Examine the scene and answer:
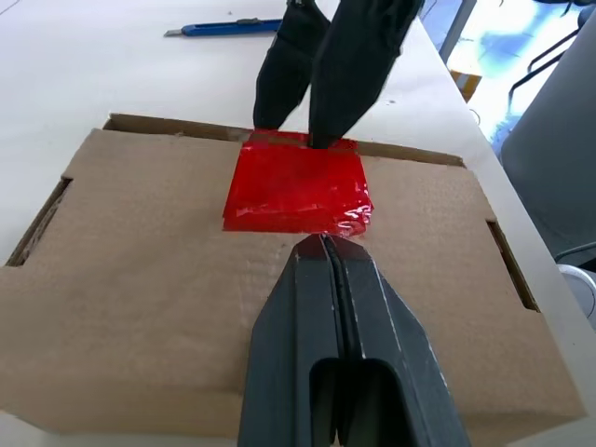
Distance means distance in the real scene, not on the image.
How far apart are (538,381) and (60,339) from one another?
0.118 metres

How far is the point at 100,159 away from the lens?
0.127m

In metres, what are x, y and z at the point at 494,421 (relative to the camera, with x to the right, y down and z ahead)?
(0.048, 0.048, 0.090)

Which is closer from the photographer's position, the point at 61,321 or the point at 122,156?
the point at 61,321

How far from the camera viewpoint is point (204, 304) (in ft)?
0.314

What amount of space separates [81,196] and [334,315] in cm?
9.5

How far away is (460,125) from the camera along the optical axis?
0.332 m

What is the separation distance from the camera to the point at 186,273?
102 millimetres

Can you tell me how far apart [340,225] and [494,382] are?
0.194 ft

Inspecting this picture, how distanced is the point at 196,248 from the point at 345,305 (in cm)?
5.9

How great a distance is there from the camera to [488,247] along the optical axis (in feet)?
0.406

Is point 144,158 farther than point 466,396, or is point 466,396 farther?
point 144,158

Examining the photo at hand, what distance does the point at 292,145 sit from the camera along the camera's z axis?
14.3 cm

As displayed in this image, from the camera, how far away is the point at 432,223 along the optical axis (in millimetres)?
127

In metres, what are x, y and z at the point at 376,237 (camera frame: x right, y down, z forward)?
(0.025, 0.004, 0.118)

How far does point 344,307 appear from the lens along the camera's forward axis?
6.4cm

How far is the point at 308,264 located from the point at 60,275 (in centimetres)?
7.0

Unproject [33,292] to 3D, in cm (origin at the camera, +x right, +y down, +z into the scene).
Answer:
(-6.7, 1.7, 9.2)

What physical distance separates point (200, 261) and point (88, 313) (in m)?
0.031

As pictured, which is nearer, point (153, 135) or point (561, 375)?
point (561, 375)

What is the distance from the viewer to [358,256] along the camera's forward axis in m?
0.076
